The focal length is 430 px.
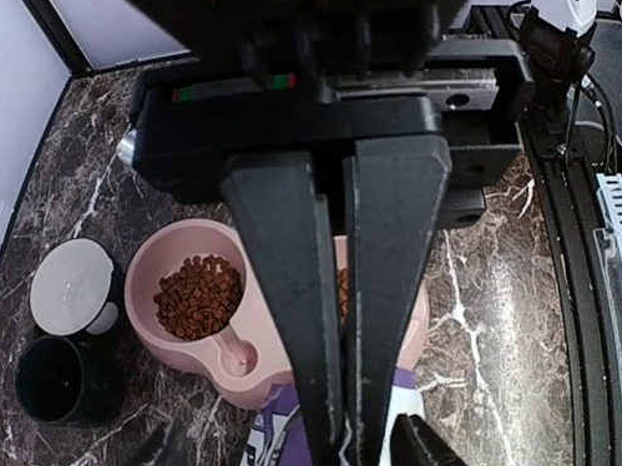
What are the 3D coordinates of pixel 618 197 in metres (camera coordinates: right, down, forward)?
(0.370, -0.037, 0.422)

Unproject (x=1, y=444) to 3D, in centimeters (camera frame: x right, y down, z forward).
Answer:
(-36.8, 26.4, 38.1)

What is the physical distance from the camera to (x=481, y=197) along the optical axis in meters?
0.129

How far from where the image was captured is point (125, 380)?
40.9 centimetres

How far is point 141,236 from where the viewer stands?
19.14 inches

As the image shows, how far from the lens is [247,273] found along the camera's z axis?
0.393 m

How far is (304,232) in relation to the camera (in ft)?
0.280

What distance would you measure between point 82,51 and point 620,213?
0.907m

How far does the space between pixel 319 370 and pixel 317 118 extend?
0.171 ft

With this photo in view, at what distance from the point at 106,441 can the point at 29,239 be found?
0.306 meters

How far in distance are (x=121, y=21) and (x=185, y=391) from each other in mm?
617

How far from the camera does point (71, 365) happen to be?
1.251 ft

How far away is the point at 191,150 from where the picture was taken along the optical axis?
0.088 m

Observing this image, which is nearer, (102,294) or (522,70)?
(522,70)

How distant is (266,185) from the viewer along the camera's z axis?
85 mm

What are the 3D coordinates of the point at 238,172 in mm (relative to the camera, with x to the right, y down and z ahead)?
(-15, -12, 86)

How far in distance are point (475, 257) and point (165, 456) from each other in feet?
1.316

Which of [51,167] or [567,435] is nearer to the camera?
[567,435]

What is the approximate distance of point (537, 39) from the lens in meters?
0.386

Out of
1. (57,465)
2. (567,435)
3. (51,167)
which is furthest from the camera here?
(51,167)

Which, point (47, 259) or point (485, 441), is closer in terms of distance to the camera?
point (485, 441)

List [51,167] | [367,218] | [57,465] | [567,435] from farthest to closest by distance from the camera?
1. [51,167]
2. [57,465]
3. [567,435]
4. [367,218]

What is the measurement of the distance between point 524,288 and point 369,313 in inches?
14.95
